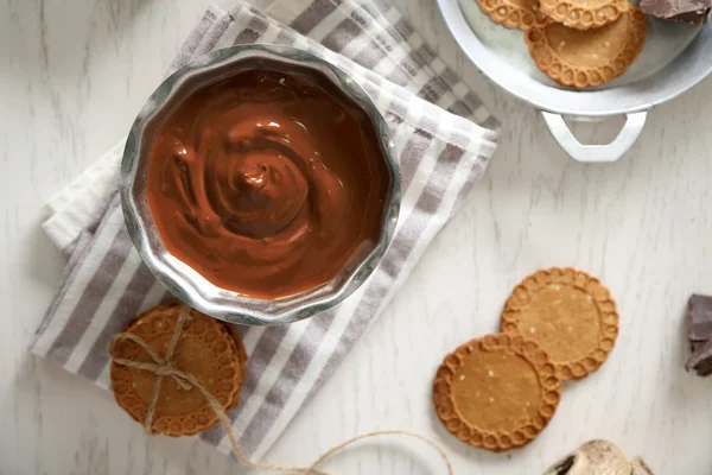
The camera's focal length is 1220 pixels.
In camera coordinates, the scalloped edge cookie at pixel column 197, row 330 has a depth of 639 millimeters.
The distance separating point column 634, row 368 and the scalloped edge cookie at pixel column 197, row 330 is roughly 244 millimeters.
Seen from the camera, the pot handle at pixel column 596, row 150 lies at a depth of 636 millimeters.
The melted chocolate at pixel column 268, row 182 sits 581 millimeters from the camera.
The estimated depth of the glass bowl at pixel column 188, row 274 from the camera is 598 millimeters.
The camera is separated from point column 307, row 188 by 588 millimeters.
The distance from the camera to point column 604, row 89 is 658 millimeters.
